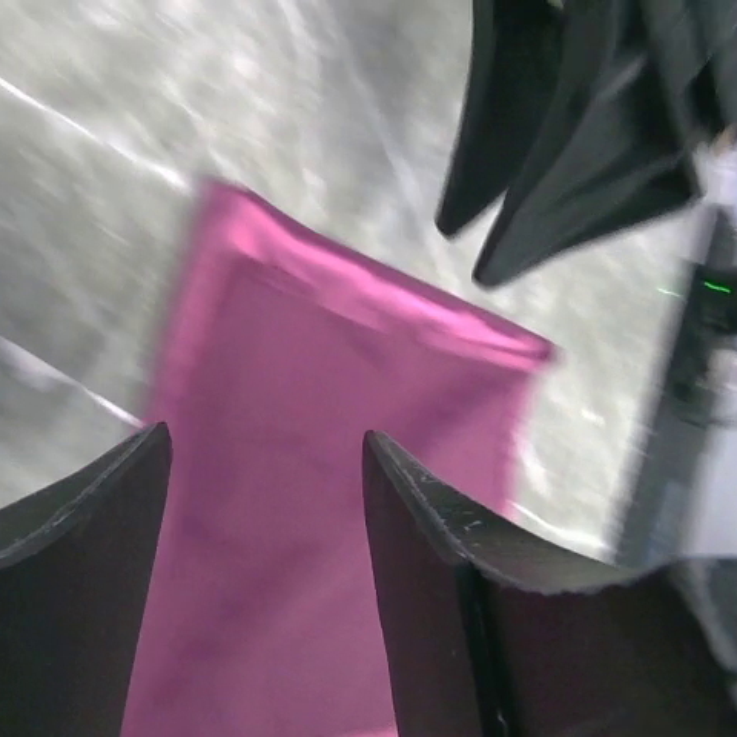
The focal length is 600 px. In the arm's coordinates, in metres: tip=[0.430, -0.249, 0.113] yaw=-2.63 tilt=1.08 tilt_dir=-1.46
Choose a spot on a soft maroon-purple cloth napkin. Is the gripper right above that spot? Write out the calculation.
Soft maroon-purple cloth napkin: pixel (301, 346)
Where the gripper would land: (122, 429)
Offset right in the picture ≈ 0.084 m
Offset up in the picture ≈ 0.038 m
Picture right, in the arm's axes = (cos(yaw), sin(yaw)) = (cos(-2.63), sin(-2.63)) = (-0.872, -0.490)
Picture up, in the arm's axes = (-sin(yaw), cos(yaw)) = (0.490, -0.872)
Move = offset right × picture right + offset up × picture up = 0.084 × (-0.872, -0.490) + 0.038 × (0.490, -0.872) = (-0.055, -0.074) m
New position = tip + move = (0.430, -0.249) + (-0.055, -0.074) = (0.375, -0.323) m
Length of the move = √((-0.055)² + (-0.074)²) = 0.092 m
Lined up (within 0.02 m)? 0.092 ≥ 0.02, so no
